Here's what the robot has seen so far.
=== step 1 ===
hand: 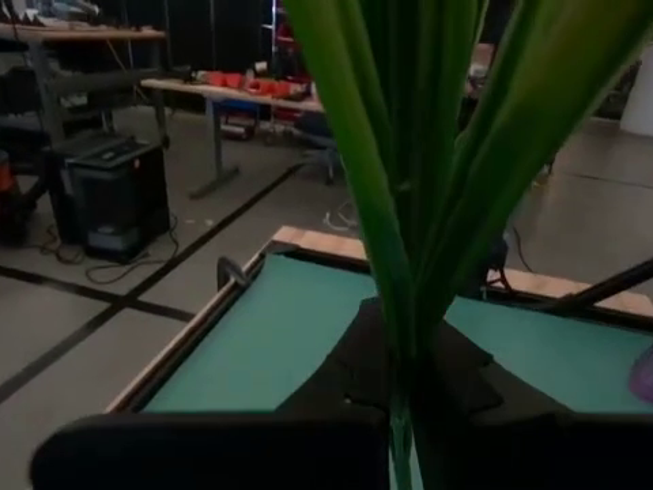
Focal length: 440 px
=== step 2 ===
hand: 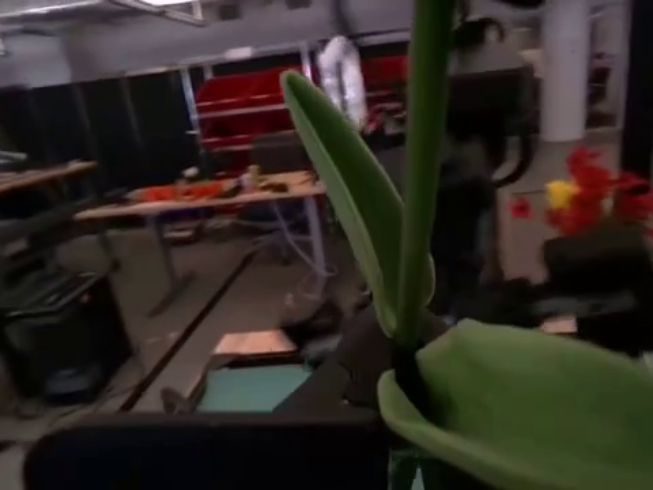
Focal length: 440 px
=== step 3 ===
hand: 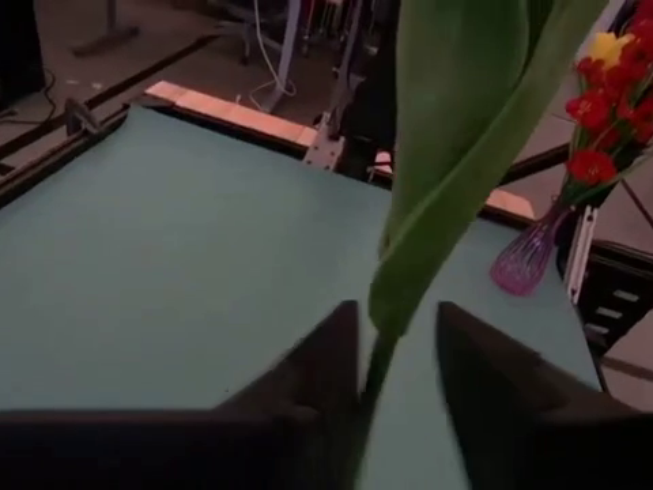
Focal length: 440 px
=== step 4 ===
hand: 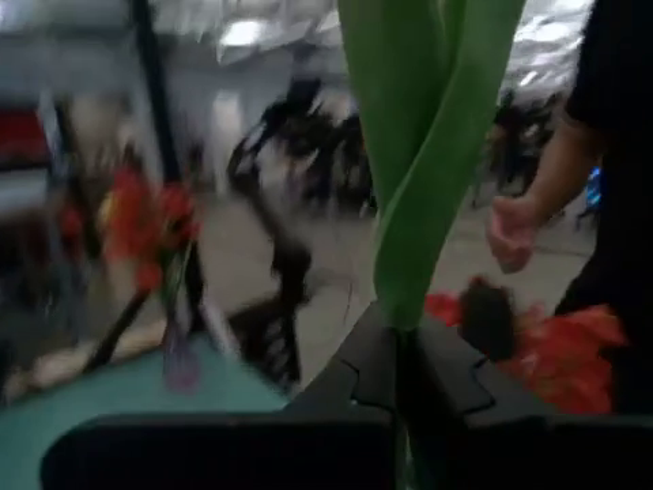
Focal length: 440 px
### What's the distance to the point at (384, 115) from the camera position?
The range from the camera to the point at (384, 115) is 0.07 m.

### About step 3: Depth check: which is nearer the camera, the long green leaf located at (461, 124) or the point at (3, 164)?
Between the long green leaf located at (461, 124) and the point at (3, 164), the lens is nearest to the long green leaf located at (461, 124).

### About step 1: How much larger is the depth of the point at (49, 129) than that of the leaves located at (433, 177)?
Taking the leaves located at (433, 177) as the reference, the point at (49, 129) is farther away by 3.15 m.

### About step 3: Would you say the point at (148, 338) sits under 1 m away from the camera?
Yes.

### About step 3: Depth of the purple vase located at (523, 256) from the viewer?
As far as I can tell, the purple vase located at (523, 256) is 0.61 m from the camera.

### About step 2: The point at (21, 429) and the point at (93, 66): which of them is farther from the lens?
From the camera's viewpoint, the farther of the point at (21, 429) and the point at (93, 66) is the point at (93, 66).

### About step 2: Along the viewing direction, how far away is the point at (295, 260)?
Along the camera's viewing axis, the point at (295, 260) is 4.02 m out.

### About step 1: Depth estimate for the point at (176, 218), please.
The camera is separated from the point at (176, 218) by 3.05 m.

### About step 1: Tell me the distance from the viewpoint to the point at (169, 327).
The point at (169, 327) is at a depth of 2.05 m.

